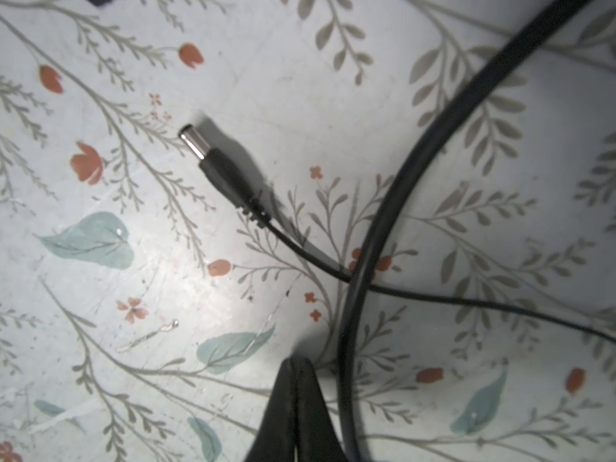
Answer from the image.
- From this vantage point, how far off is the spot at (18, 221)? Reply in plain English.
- Relative to the camera, the spot at (18, 221) sits at a depth of 0.086m.
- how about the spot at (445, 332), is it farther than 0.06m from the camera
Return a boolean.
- true
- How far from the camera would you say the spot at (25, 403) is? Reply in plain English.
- Seen from the camera, the spot at (25, 403) lies at a depth of 0.107m.
